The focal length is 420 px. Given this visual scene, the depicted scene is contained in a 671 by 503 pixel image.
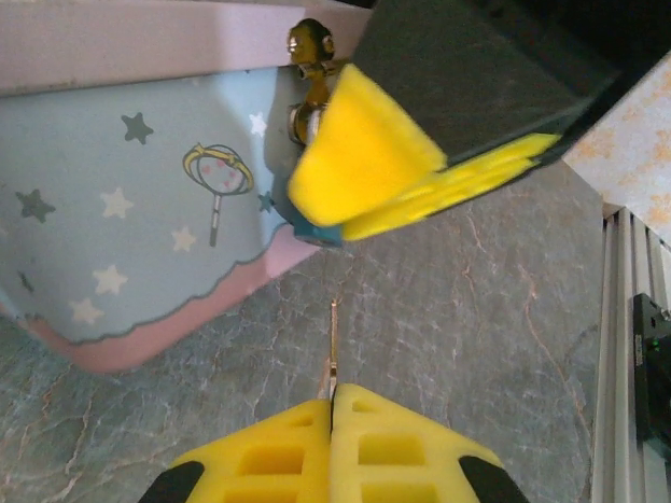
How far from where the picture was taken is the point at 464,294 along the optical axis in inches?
12.79

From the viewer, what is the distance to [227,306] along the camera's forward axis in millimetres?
114

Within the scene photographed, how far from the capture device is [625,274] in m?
0.506

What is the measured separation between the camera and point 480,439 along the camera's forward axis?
0.835ft

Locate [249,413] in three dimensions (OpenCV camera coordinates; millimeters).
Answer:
(-40, 75, 194)

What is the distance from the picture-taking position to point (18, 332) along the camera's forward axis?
165 mm

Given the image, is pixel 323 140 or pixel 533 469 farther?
pixel 533 469

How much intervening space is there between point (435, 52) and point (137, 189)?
0.076m

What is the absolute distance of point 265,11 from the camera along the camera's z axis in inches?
4.17

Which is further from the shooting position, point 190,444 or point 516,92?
point 190,444

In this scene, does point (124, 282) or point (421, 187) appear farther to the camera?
point (421, 187)

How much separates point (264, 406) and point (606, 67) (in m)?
0.181

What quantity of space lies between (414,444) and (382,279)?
0.219 metres

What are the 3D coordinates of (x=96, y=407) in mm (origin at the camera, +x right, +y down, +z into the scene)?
(-95, 62, 164)

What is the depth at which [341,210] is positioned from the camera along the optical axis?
110mm

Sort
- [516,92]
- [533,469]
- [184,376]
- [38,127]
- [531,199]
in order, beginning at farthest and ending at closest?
[531,199] → [533,469] → [184,376] → [516,92] → [38,127]

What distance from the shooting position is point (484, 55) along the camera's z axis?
10.0cm

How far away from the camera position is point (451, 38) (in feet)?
0.333

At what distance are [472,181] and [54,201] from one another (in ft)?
0.344

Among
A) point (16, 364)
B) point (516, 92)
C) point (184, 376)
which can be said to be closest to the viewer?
point (516, 92)

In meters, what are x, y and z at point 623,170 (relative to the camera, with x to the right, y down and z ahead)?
(0.417, -0.117, 0.619)

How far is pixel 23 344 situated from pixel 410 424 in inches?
6.43

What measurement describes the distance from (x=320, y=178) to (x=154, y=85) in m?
0.043
